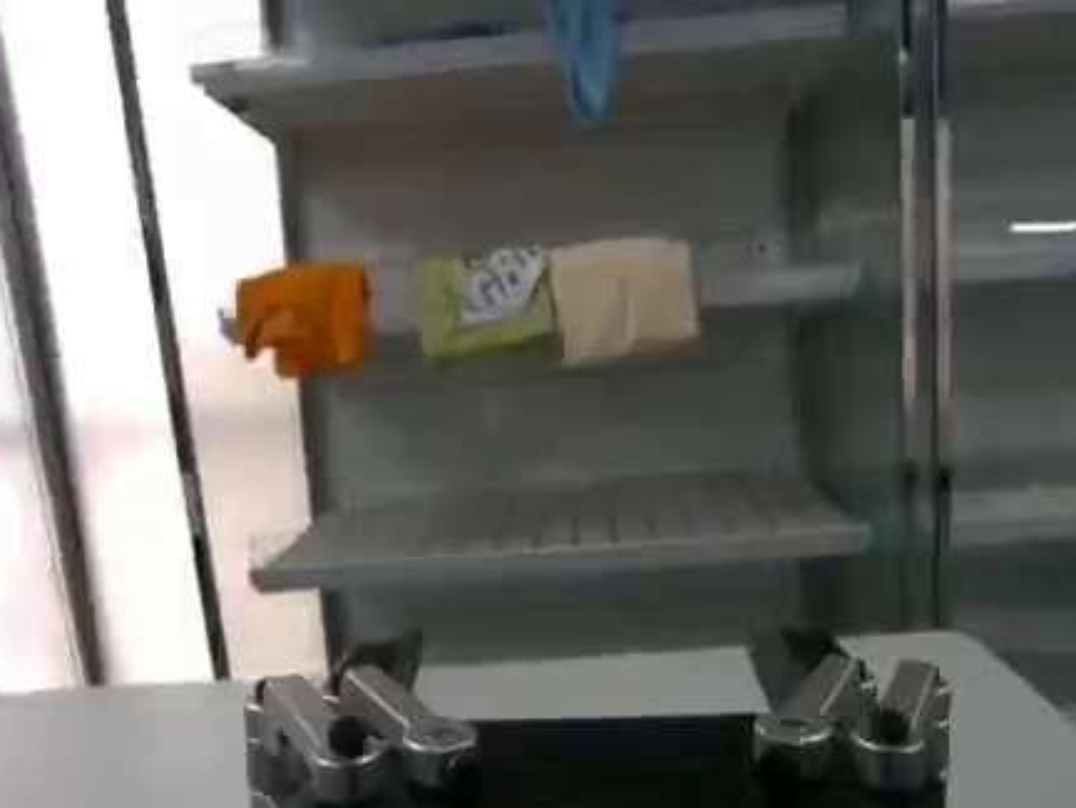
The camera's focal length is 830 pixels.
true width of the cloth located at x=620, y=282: 18.2 centimetres
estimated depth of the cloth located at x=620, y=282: 112.3 centimetres
